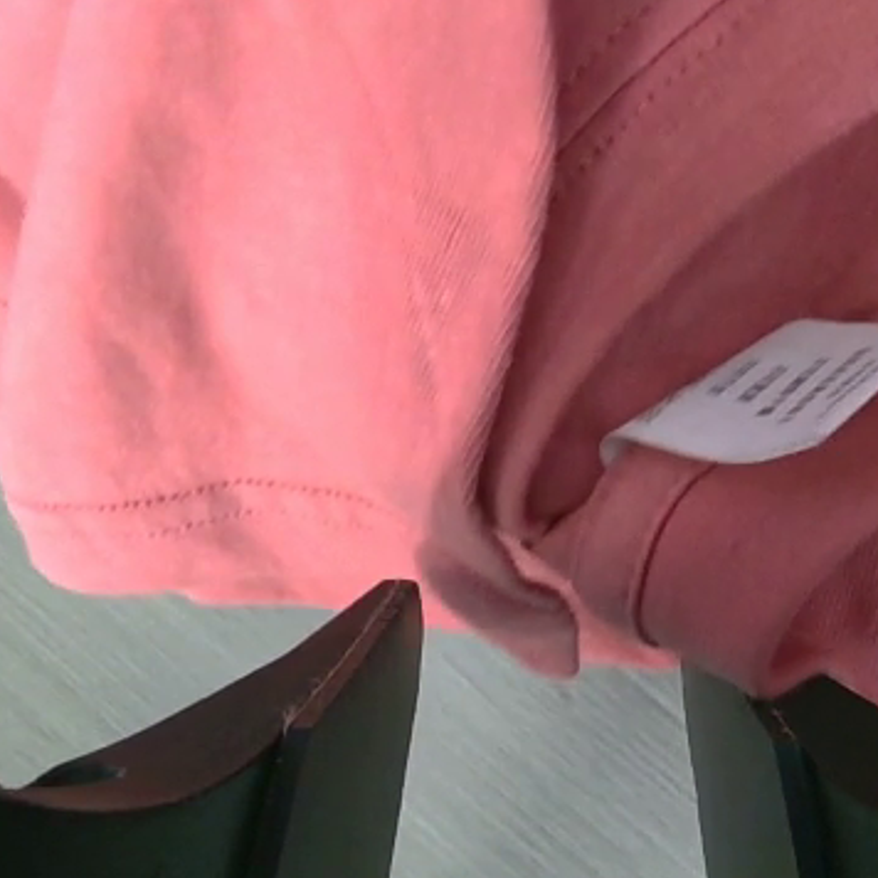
- the coral-red cloth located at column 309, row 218 offset from the gripper tips along pointing direction (centimeters): 0.8
- the coral-red cloth horizontal offset from tool tip (centimeters): left: 2.5
- gripper tip distance to the white neck label (centimeters): 6.0
